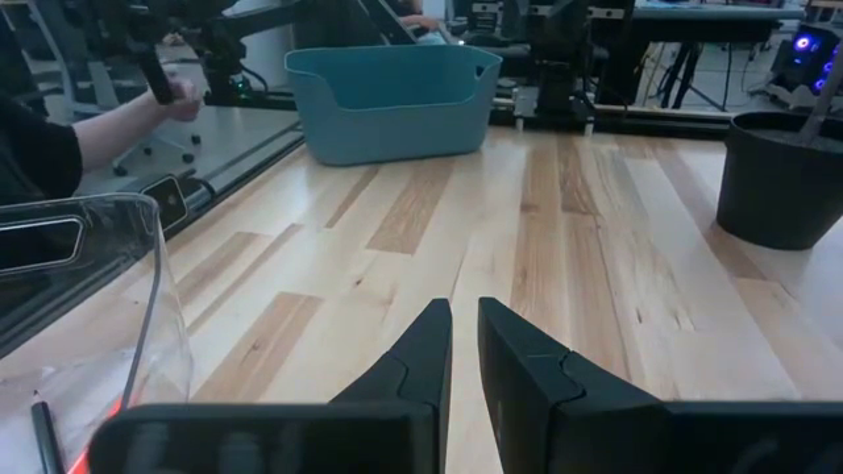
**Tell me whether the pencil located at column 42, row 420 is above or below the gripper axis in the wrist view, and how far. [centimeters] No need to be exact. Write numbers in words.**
twelve centimetres down

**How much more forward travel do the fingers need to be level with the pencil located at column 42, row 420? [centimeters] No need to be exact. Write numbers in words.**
eight centimetres

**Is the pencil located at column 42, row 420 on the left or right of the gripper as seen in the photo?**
left

